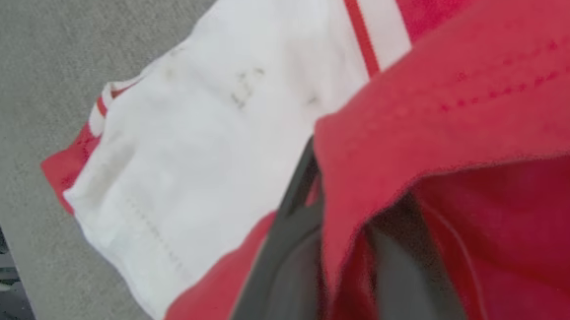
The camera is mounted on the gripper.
<question>how far away is pixel <213, 109> from the camera in this shot</question>
<answer>153 mm</answer>
<question>Pixel <48, 138> to pixel <76, 92>, how far?</question>
<answer>24 mm</answer>
<question>Pixel <240, 70>: more than 200 mm from the lens or not?</question>
<answer>no</answer>
